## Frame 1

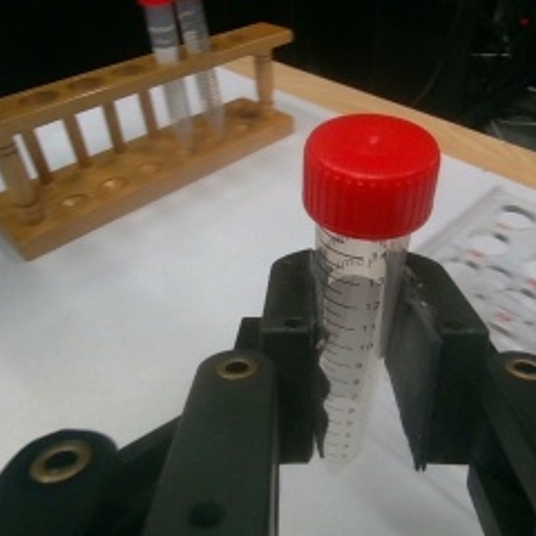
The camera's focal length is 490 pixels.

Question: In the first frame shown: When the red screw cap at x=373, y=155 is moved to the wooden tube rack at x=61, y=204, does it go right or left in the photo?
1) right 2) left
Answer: 2

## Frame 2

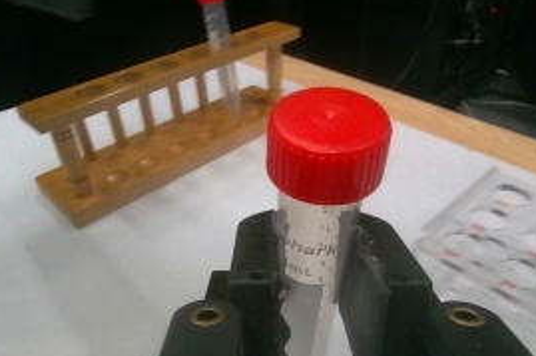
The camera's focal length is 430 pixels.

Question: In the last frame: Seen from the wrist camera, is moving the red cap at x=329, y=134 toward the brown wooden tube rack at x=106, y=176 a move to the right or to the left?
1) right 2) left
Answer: 2

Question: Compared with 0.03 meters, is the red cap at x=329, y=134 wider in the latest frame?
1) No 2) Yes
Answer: 1

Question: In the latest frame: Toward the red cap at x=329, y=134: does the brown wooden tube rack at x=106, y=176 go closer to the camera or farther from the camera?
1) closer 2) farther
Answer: 1

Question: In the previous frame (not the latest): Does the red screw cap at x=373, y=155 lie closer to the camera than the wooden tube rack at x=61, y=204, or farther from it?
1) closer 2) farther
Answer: 1

